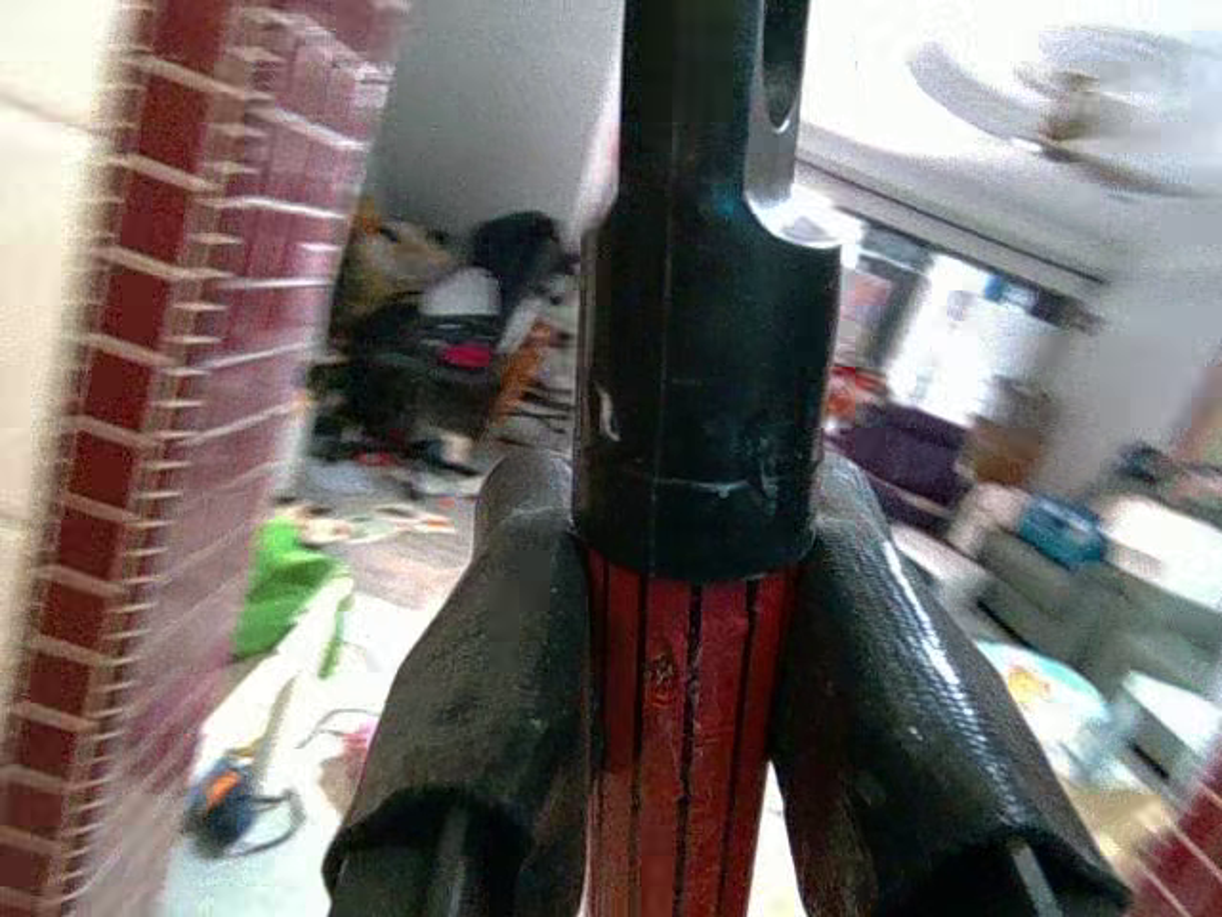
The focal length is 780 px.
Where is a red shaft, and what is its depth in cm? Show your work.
Pixel: (684, 654)
Edge pixels: (603, 734), (767, 735)
Span in pixels = √((767 - 603)² + (735 - 734)²) = 164 px
Real span ≈ 1.6 cm
Distance from the camera = focal length · real span / span in pixels = 780 · 1.6 / 164 = 7.6 cm
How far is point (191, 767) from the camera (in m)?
0.614
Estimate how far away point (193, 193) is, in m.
0.361
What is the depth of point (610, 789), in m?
0.081
